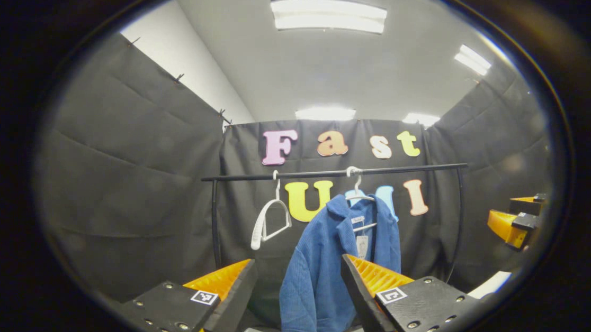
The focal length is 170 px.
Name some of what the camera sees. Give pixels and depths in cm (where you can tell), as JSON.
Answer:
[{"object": "black rail", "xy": [329, 173], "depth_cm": 50.2}, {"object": "empty white hanger", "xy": [271, 220]}, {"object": "blue corduroy jacket", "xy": [324, 276], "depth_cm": 30.7}]

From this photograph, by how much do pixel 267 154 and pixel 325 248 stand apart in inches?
43.79

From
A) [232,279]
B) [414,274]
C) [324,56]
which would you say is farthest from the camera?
[324,56]

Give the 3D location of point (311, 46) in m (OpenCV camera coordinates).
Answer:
(0.192, -1.712, 1.621)

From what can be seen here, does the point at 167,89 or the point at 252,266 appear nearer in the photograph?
the point at 252,266

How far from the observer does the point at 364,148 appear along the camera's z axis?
1.171m

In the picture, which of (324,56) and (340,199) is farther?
(324,56)

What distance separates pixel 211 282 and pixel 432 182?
4.645 ft

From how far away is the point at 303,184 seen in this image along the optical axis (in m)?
1.210

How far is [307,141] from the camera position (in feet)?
4.503

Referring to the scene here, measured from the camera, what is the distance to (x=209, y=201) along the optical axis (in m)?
1.088

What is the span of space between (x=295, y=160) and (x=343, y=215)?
96.2 cm

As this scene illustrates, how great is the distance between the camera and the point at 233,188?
1.183 meters

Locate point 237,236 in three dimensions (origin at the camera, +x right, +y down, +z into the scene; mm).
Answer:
(-402, 546, 1028)

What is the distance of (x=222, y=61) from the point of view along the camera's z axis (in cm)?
180.3

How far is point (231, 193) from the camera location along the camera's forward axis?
117.0 centimetres

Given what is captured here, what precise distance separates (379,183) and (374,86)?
6.465ft

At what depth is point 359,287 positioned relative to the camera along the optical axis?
7.8cm
